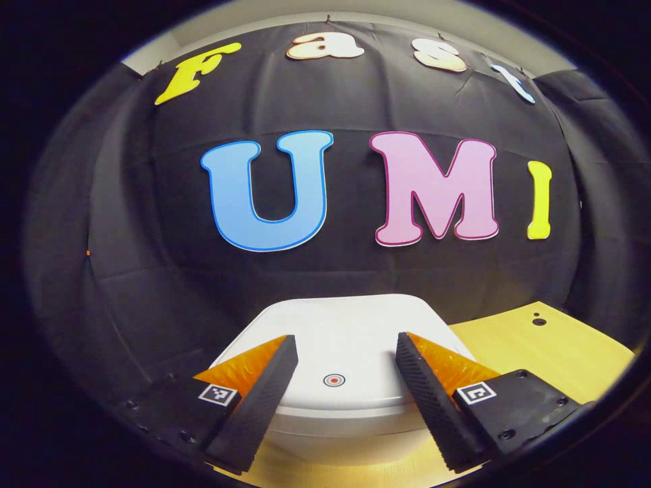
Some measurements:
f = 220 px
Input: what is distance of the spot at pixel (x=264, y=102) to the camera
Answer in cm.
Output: About 41.9 centimetres
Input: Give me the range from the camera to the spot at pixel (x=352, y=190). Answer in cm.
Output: About 47.3 centimetres
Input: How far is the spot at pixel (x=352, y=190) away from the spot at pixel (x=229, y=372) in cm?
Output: About 45.6 centimetres
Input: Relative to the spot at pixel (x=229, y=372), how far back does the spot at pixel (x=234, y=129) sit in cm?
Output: About 35.2 centimetres
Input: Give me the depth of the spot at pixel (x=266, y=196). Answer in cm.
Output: About 48.1 centimetres
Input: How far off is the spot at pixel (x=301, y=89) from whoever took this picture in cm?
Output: About 40.9 centimetres
